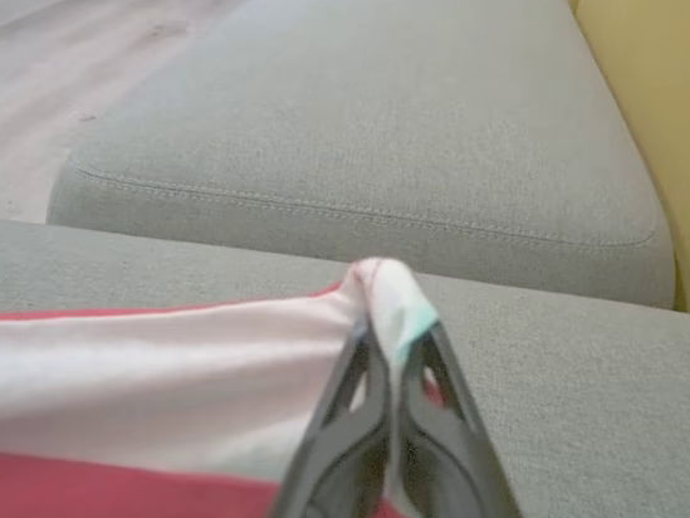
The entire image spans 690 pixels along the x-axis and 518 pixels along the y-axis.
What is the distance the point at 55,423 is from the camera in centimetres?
21.9

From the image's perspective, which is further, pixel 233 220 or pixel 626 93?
pixel 626 93

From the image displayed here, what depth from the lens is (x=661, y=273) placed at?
51.1 cm

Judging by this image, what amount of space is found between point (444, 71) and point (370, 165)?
0.792 ft

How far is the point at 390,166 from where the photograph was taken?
533mm

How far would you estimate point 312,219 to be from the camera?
1.693 feet

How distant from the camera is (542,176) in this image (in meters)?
0.539

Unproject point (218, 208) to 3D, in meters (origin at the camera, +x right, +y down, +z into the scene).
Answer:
(-0.105, -0.042, 0.525)

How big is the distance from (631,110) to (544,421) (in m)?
0.627

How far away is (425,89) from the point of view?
0.659m

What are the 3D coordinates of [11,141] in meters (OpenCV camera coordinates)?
(-0.678, -0.239, 1.315)

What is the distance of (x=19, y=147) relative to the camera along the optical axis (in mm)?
1289

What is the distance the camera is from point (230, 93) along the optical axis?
621 millimetres

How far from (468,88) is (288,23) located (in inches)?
11.01

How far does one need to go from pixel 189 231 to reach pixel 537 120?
360 mm

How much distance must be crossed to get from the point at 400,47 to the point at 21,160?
848mm

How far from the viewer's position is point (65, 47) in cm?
178.4

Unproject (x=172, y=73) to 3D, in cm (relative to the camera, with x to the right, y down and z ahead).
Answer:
(-18.1, -19.6, 67.5)

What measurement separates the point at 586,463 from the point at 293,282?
0.183 meters

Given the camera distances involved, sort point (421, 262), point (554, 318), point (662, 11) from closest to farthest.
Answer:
point (554, 318) → point (421, 262) → point (662, 11)

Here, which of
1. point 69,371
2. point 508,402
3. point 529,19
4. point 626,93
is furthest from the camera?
point 529,19

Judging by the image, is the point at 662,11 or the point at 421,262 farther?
the point at 662,11

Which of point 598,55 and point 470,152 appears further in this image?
point 598,55
